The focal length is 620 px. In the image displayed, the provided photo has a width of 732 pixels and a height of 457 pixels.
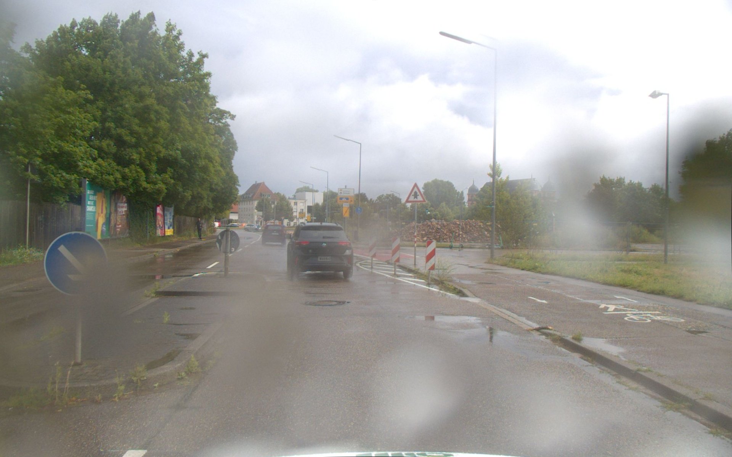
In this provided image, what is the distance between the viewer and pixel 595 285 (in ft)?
48.0

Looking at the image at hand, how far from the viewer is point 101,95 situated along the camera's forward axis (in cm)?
2912

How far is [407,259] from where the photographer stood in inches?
763

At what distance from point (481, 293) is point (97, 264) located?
9.16m

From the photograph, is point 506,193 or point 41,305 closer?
point 41,305

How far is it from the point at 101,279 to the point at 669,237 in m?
78.4

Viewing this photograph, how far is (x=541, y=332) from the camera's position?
29.4 feet

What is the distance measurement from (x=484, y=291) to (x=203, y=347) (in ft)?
26.5

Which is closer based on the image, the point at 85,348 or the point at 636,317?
the point at 85,348

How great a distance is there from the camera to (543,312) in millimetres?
10738

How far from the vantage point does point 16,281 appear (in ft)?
18.9

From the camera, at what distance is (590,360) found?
752cm

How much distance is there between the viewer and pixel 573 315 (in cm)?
1013

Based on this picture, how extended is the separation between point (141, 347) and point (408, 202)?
13987mm

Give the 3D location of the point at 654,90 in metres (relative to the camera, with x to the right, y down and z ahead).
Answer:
(12.69, -5.76, 27.64)

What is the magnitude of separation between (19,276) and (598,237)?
45672 mm

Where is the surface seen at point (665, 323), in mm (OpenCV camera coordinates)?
(4377, 1404, 9178)

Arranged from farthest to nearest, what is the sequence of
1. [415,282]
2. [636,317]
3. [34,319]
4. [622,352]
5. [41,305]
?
[415,282], [636,317], [622,352], [41,305], [34,319]

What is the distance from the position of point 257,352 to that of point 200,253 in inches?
66.7

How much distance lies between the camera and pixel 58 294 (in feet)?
19.5

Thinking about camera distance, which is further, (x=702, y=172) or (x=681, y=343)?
(x=702, y=172)

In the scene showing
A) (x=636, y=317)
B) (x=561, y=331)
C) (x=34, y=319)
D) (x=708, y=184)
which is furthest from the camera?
(x=708, y=184)

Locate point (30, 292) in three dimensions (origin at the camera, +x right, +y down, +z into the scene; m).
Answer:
(-3.33, 0.63, 6.00)
